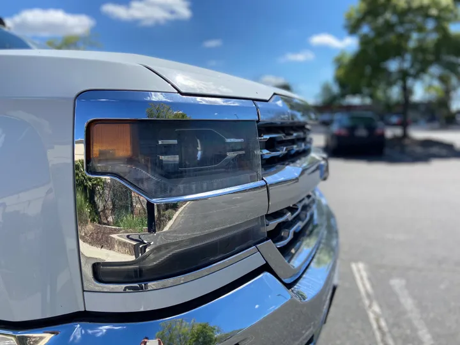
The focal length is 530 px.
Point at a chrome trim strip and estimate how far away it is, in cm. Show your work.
Location: (166, 100)
Edge pixels: (75, 103), (255, 109)
Size in pixels = √((255 − 75)² + (109 − 103)²) = 180 px
True size ≈ 38.7 cm
Distance = focal length × true size ÷ size in pixels = 530 × 38.7 ÷ 180 = 114.0 cm
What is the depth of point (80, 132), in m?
1.077
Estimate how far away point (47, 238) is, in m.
1.087
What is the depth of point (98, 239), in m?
1.105
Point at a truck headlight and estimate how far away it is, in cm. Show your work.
Location: (181, 184)
Edge pixels: (85, 130), (259, 241)
Size in pixels = √((259 − 85)² + (241 − 130)²) = 206 px
True size ≈ 45.6 cm
Distance = focal length × true size ÷ size in pixels = 530 × 45.6 ÷ 206 = 117.3 cm
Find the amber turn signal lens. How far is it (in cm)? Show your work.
Location: (110, 140)
Edge pixels: (88, 137), (131, 142)
Size in pixels = √((131 − 88)² + (142 − 137)²) = 43 px
True size ≈ 9.0 cm
Distance = focal length × true size ÷ size in pixels = 530 × 9.0 ÷ 43 = 110.9 cm
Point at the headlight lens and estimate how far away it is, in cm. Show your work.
Location: (174, 155)
Edge pixels: (86, 153), (259, 158)
Size in pixels = √((259 − 86)² + (158 − 153)²) = 173 px
True size ≈ 37.8 cm
Distance = focal length × true size ÷ size in pixels = 530 × 37.8 ÷ 173 = 115.8 cm
